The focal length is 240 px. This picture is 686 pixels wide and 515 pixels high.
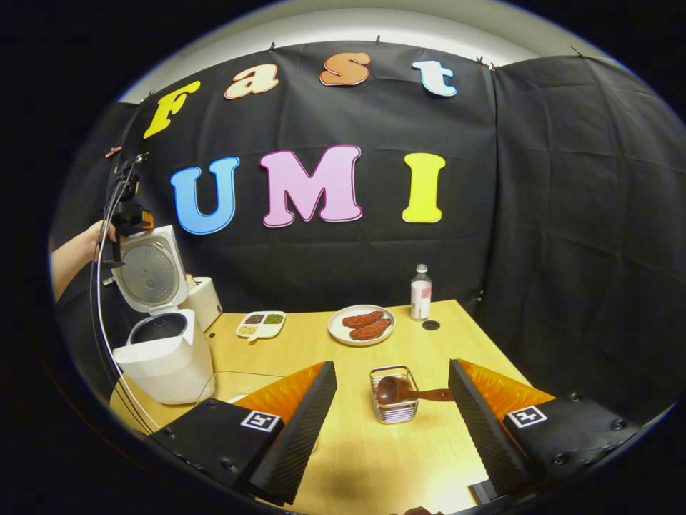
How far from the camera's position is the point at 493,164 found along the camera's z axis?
77.2 cm

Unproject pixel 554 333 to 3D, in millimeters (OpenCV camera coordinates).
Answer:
(785, 336, 543)

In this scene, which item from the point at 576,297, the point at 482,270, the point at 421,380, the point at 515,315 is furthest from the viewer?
the point at 482,270

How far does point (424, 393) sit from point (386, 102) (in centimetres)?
103.3

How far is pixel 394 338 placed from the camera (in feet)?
1.920

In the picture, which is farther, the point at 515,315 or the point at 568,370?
the point at 515,315

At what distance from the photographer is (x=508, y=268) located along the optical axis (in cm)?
78.7

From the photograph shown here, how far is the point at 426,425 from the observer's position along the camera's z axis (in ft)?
0.933

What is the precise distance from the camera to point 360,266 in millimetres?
858

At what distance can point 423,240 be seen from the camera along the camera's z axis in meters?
0.851

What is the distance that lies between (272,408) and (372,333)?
560 mm

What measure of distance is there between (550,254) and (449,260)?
431mm

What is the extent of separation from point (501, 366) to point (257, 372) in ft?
1.961

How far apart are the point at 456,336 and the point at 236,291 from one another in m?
0.822

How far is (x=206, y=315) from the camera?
68.8 centimetres

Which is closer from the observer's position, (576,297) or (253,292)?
(576,297)

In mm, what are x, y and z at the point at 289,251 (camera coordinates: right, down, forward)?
(-200, -26, 828)

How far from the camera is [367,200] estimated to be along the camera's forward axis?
799mm

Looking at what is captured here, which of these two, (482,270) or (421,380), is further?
(482,270)

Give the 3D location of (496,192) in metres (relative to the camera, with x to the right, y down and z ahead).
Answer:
(0.663, -0.342, 0.809)

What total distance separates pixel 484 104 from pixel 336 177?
2.724 feet

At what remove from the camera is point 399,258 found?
86.3cm

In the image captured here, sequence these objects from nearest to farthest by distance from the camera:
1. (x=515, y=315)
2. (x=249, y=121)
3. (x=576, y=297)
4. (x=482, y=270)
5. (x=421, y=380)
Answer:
(x=421, y=380) < (x=576, y=297) < (x=249, y=121) < (x=515, y=315) < (x=482, y=270)
